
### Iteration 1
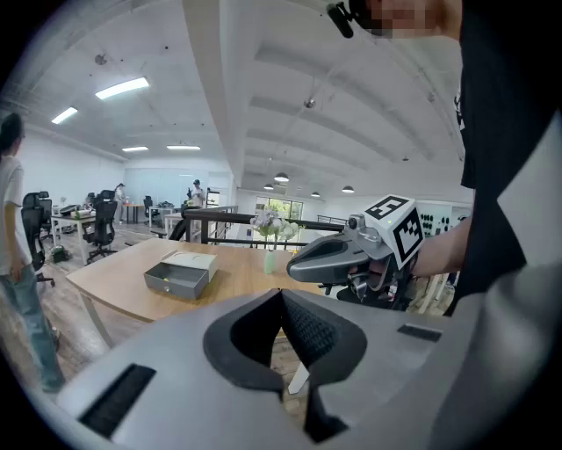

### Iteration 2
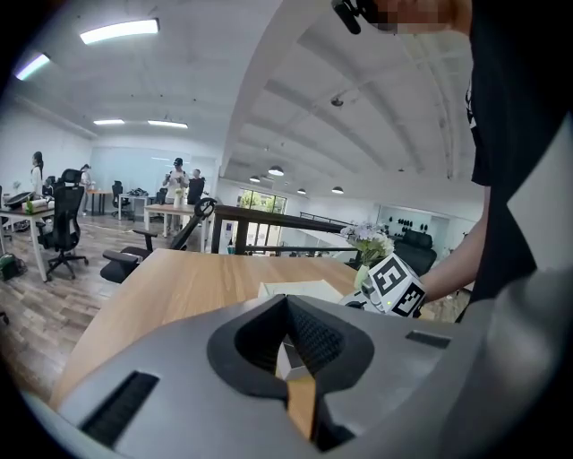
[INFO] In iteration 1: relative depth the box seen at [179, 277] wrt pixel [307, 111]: -2.31 m
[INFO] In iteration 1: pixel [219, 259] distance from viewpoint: 0.77 m
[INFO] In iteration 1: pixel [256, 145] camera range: 4.48 m
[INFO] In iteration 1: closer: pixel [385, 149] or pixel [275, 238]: pixel [275, 238]
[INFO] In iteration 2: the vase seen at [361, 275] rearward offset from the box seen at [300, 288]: 0.20 m
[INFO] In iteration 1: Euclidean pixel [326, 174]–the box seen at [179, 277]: 6.67 m
